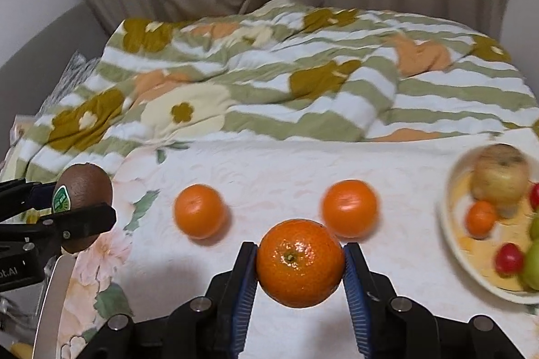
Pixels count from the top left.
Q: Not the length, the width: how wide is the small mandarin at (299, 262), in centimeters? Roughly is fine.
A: 3 centimeters
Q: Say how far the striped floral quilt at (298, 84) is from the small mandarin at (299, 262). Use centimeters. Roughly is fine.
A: 66 centimeters
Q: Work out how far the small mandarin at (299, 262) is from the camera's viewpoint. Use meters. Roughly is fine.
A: 0.10 meters
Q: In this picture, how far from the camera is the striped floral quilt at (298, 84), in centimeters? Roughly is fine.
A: 70 centimeters
